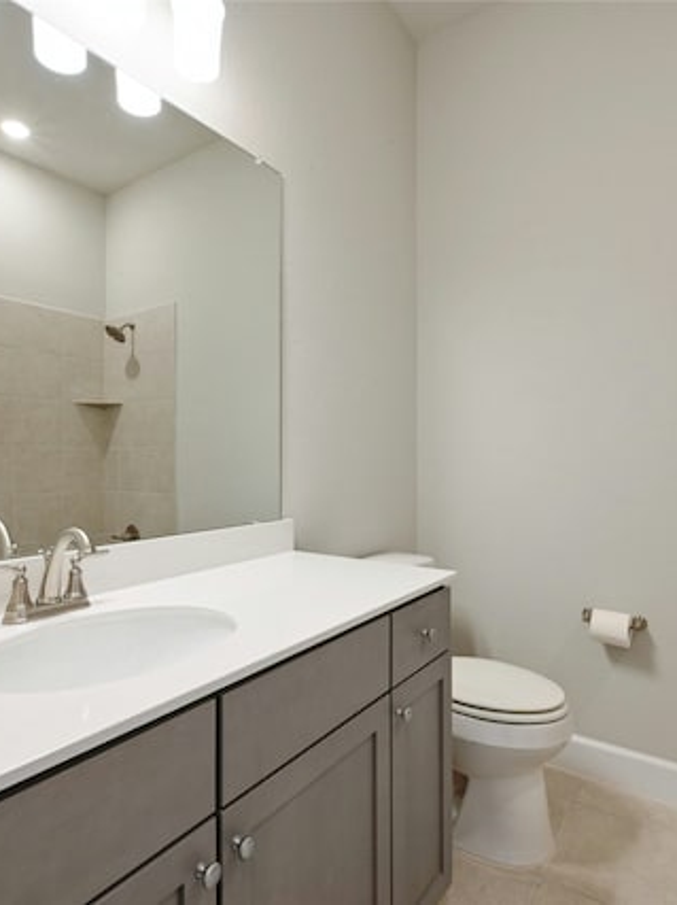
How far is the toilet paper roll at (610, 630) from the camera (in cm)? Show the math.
Endpoints: (587, 623), (632, 623)
Real size ≈ 14.3 cm
Size in the image = 632 - 587 = 45 px
Focal length ≈ 550 px
Depth = focal length × real size / size in the image = 550 × 14.3 / 45 = 174.8 cm
